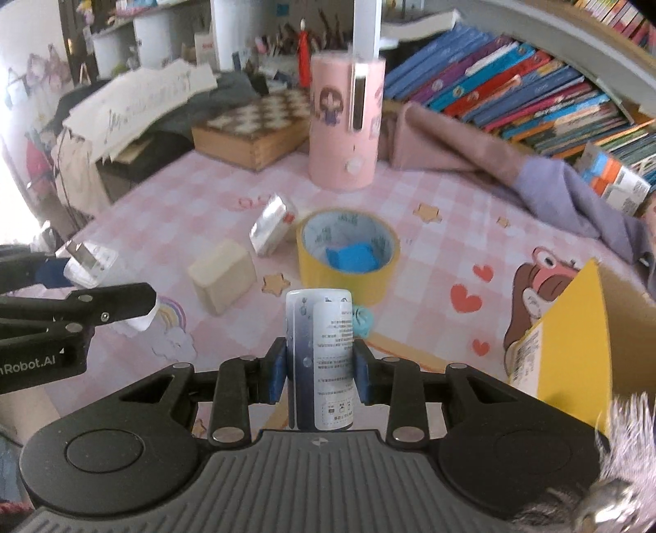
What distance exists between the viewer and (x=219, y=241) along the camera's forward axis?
1.036 ft

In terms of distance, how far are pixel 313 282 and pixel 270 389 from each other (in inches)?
6.67

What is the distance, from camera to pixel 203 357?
0.752 feet

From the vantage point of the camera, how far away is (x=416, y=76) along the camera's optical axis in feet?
1.520

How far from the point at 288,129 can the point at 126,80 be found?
568 mm

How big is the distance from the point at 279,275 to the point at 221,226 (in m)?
0.101

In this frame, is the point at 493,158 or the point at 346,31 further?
the point at 346,31

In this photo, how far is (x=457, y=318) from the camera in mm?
254

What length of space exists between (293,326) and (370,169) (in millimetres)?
294

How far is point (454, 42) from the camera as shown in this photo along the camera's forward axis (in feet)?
1.248

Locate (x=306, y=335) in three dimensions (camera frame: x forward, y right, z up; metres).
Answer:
(0.120, -0.005, -0.025)

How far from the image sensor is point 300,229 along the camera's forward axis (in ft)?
0.868

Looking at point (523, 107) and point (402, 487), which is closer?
point (402, 487)

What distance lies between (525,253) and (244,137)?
0.393 m

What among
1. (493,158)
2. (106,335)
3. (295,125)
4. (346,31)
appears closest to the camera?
(106,335)

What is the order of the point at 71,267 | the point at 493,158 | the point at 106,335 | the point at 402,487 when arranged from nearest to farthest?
the point at 402,487 → the point at 71,267 → the point at 106,335 → the point at 493,158

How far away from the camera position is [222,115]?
0.445 m

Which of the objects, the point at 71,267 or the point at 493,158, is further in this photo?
the point at 493,158

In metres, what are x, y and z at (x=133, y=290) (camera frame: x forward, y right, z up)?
(0.137, -0.095, -0.009)

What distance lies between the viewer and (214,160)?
0.433 metres

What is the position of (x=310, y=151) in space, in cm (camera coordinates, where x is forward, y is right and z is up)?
(36.3, -0.9, 15.2)

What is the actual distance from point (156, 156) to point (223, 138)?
0.143m

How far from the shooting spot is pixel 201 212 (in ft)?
1.144
